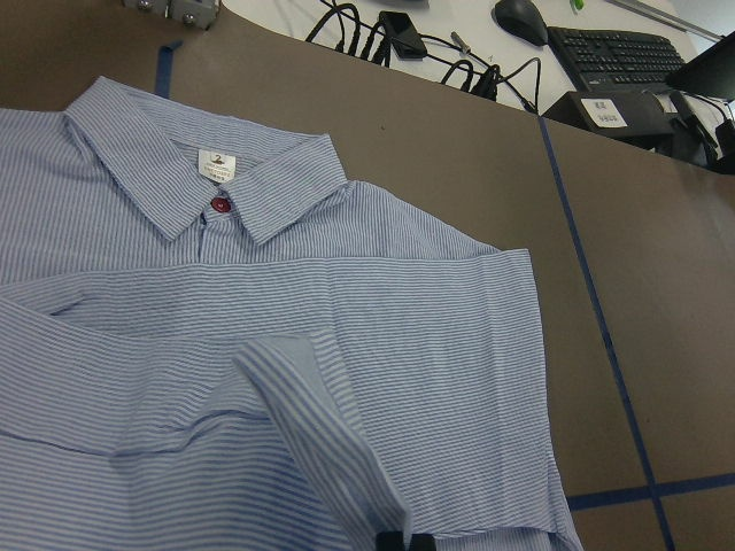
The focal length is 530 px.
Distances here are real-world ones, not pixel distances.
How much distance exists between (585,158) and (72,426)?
0.57m

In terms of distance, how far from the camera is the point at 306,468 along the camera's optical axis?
187mm

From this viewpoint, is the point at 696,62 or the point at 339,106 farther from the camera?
the point at 696,62

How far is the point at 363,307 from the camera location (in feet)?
1.25

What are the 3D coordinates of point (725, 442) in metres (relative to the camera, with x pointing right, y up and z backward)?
(0.345, -0.159, -0.513)

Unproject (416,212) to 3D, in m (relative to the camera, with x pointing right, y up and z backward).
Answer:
(0.041, 0.055, -0.449)

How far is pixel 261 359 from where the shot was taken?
7.81 inches

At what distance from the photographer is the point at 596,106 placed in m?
0.76

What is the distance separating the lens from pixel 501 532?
356 millimetres

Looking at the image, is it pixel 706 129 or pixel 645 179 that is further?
pixel 706 129

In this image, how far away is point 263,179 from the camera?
38.5 cm

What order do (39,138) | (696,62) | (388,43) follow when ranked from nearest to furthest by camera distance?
(39,138)
(388,43)
(696,62)

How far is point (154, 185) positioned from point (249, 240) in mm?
69

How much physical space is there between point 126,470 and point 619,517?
1.173 feet

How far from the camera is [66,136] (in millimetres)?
334

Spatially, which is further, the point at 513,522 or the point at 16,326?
the point at 513,522

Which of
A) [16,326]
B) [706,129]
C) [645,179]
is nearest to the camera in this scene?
[16,326]

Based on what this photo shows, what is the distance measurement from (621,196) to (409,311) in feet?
1.19

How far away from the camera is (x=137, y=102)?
36.5 cm

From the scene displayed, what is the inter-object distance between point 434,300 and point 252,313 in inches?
5.76

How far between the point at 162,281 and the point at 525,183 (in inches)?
14.61

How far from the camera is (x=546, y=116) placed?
0.77 m

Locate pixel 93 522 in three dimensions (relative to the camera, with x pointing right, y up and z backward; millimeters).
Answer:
(-130, -116, -252)
